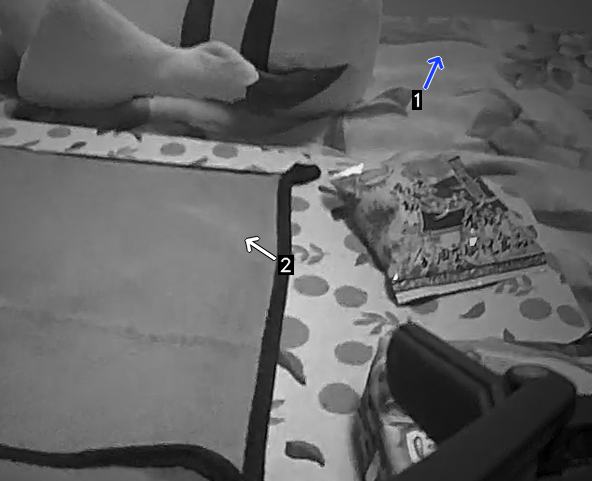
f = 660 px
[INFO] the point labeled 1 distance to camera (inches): 32.1
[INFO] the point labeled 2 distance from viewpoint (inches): 16.5
